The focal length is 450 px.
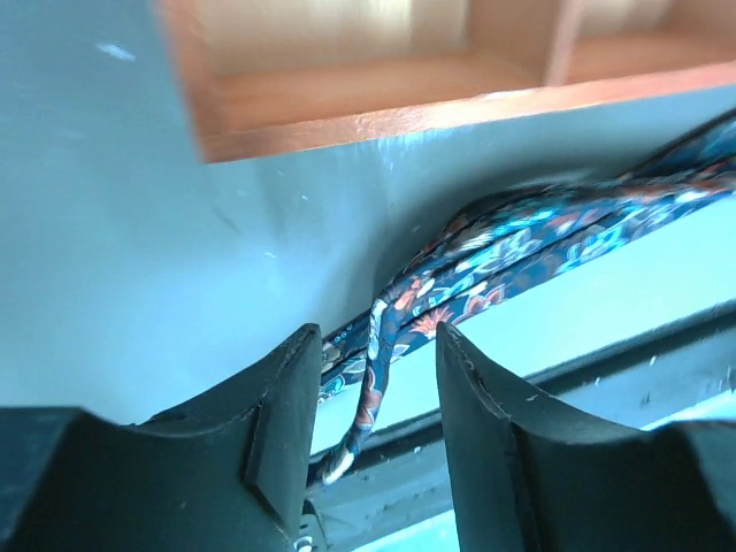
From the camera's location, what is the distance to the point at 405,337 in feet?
0.73

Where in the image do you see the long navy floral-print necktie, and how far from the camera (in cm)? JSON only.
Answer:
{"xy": [541, 236], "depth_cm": 21.7}

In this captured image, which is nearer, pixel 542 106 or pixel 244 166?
pixel 542 106

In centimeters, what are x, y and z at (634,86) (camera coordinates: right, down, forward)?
(7.4, -5.4, 12.6)

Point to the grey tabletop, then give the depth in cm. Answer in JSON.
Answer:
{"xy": [139, 254], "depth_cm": 15.8}

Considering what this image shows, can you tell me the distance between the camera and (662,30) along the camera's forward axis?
0.546 ft

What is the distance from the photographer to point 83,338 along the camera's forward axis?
0.17m

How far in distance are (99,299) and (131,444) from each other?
0.466 feet

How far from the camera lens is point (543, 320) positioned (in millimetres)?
270

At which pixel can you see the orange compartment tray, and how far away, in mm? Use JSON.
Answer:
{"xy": [380, 109], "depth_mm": 106}

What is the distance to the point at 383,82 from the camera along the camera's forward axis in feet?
0.40

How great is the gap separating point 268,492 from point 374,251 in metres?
0.12

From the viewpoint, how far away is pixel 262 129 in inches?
3.88

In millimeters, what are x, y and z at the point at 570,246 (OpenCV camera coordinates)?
(100, -15, 227)

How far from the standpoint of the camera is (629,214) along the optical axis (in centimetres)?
23.0

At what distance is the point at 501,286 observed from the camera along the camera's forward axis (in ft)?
0.75

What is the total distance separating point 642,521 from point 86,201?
0.525 ft

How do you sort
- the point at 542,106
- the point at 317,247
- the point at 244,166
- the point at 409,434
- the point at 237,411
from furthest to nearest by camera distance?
the point at 409,434
the point at 317,247
the point at 244,166
the point at 542,106
the point at 237,411

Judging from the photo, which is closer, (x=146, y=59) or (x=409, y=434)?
(x=146, y=59)

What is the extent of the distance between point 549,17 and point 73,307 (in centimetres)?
17.8
